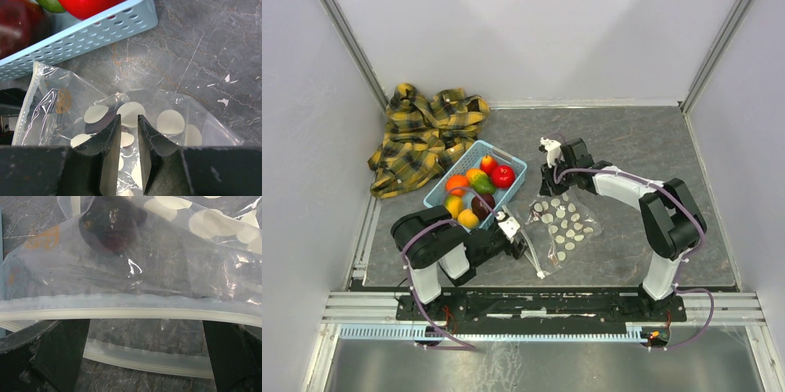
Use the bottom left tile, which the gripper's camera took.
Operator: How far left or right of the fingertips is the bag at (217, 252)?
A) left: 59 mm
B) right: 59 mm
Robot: B
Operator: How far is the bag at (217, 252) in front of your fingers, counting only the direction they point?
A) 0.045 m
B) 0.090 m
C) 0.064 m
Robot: A
